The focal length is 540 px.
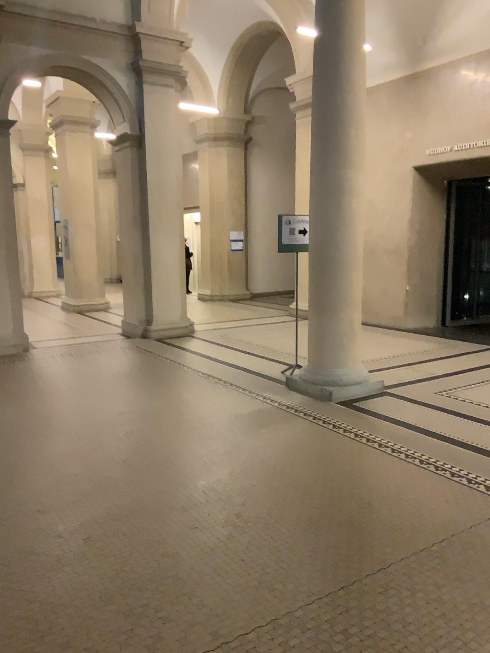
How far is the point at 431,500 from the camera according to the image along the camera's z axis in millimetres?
3162

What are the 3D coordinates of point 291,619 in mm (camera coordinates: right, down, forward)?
(190, 1217, 2195)

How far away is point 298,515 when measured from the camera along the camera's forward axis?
3.00 metres

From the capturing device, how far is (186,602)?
2.31 metres

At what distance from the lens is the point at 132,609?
2.26 m

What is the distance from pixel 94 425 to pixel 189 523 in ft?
5.75

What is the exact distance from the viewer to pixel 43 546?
8.95 feet

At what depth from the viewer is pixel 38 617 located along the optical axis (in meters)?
2.23

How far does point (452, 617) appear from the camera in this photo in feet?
7.24

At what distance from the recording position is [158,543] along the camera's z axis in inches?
108

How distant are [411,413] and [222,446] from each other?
1.75 metres

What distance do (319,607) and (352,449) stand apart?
176 centimetres

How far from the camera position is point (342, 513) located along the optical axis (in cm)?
302

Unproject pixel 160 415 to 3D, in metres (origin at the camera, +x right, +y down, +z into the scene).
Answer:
(-0.71, 0.83, 4.66)

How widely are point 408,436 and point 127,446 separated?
213cm

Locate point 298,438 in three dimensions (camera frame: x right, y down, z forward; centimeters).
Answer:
(42, 92, 416)
